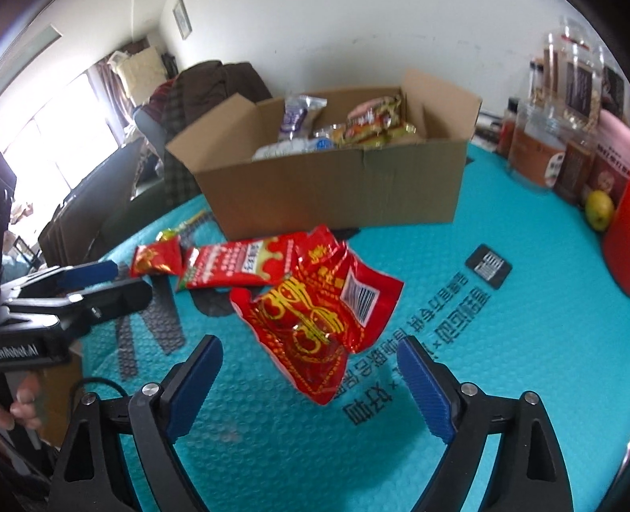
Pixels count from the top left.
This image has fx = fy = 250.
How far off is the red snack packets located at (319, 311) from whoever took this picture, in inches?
5.6

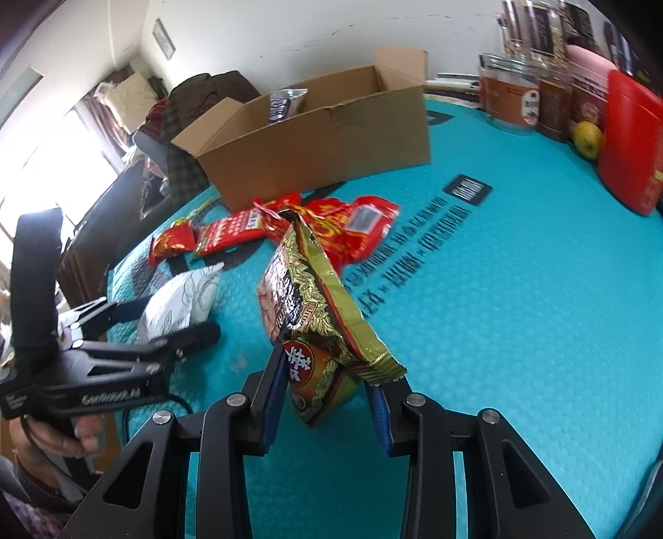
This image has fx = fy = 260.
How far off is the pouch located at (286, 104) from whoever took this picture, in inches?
12.7

